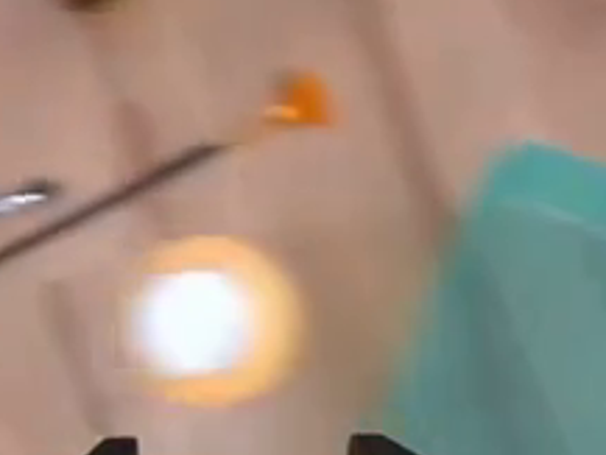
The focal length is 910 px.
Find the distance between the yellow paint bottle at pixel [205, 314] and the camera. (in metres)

Roughly 0.225 m

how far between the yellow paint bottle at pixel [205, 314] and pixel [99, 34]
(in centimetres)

Roughly 21.4 cm

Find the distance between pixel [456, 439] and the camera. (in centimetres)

Roughly 38.3 cm

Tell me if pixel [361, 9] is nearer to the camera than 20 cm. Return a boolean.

False

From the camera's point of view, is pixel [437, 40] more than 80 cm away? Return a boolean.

False

